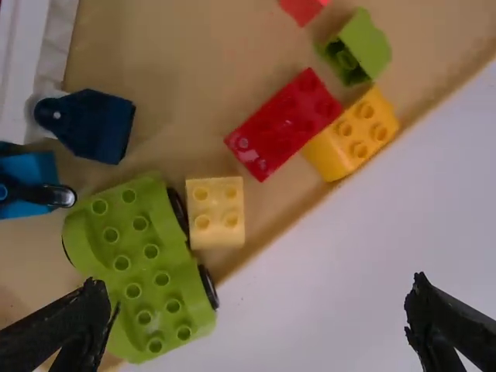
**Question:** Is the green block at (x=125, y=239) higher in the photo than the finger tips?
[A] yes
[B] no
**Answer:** [A] yes

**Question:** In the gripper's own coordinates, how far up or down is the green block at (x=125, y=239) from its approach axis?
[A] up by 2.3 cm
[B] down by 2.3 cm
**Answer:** [B] down by 2.3 cm

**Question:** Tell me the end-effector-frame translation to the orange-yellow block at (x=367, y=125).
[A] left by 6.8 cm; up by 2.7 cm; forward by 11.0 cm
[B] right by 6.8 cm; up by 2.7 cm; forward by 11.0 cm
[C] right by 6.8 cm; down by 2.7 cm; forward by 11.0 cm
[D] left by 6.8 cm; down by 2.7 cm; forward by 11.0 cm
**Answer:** [B] right by 6.8 cm; up by 2.7 cm; forward by 11.0 cm

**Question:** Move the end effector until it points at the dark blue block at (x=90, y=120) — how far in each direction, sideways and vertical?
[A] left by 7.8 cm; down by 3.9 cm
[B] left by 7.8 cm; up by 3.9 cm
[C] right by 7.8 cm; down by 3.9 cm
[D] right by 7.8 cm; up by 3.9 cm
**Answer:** [B] left by 7.8 cm; up by 3.9 cm

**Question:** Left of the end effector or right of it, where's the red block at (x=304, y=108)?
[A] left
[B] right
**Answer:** [B] right

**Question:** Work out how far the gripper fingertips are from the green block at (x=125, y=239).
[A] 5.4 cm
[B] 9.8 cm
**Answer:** [B] 9.8 cm

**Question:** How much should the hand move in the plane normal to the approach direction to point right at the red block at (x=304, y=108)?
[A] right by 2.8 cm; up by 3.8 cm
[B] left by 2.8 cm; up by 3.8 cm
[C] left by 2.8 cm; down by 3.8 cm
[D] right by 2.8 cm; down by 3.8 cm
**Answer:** [A] right by 2.8 cm; up by 3.8 cm

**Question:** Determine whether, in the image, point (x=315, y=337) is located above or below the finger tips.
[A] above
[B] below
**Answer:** [B] below

